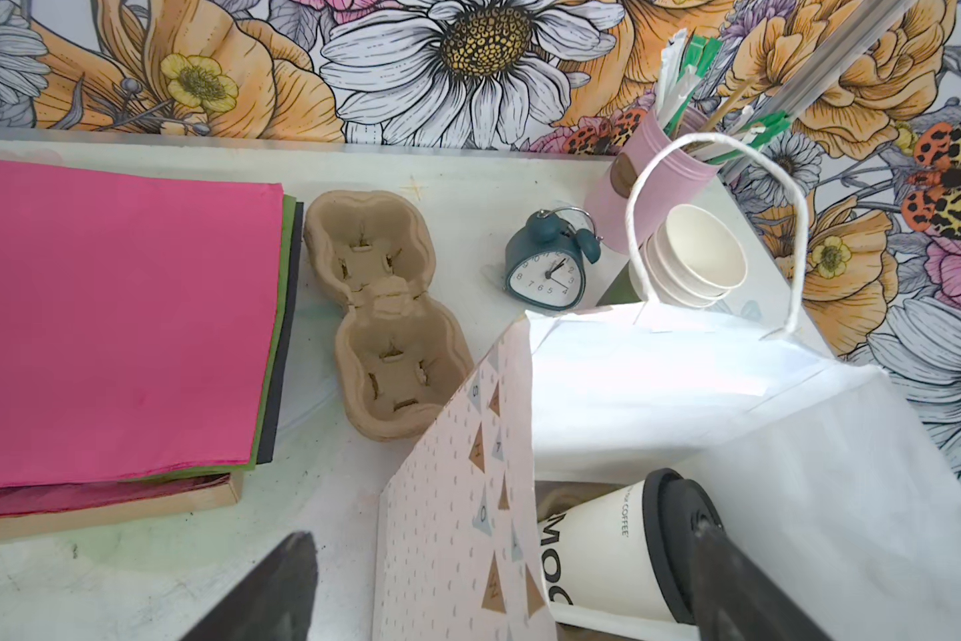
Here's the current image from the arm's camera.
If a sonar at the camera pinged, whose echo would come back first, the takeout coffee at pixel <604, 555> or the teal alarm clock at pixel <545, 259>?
the takeout coffee

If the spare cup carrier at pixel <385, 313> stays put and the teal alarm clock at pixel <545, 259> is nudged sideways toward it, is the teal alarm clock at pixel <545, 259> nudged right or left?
left

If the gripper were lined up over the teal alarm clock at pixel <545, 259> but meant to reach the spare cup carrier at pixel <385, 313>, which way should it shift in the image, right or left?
left

